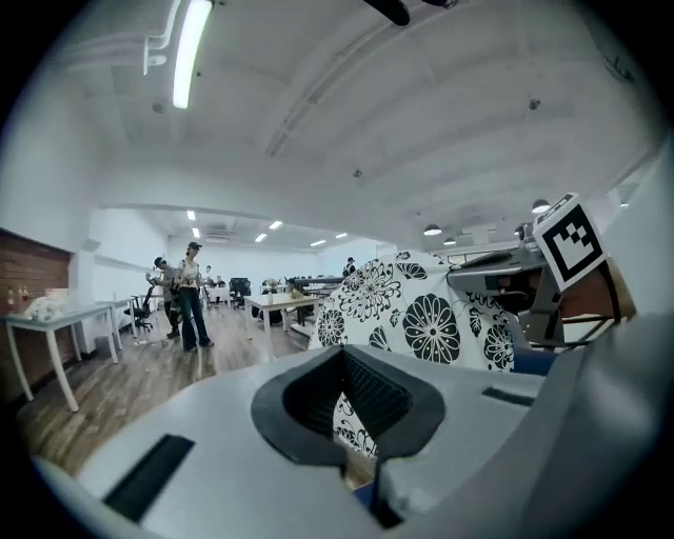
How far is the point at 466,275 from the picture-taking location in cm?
17.0

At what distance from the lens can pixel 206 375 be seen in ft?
4.577

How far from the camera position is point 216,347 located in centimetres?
213.6
